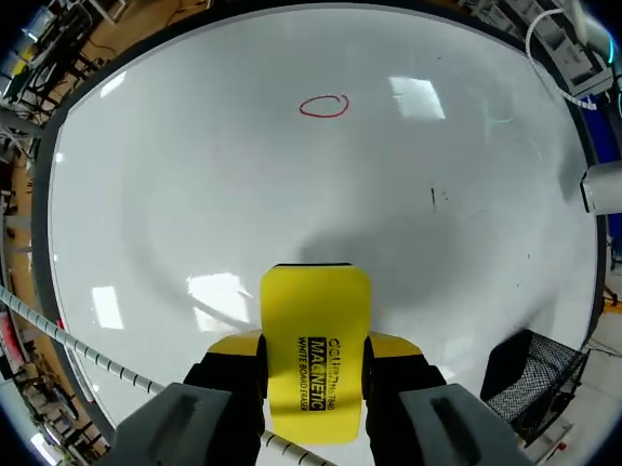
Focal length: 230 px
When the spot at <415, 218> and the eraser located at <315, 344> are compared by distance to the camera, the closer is the eraser located at <315, 344>.
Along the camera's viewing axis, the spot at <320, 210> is 152mm out.
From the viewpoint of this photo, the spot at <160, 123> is 153mm away.
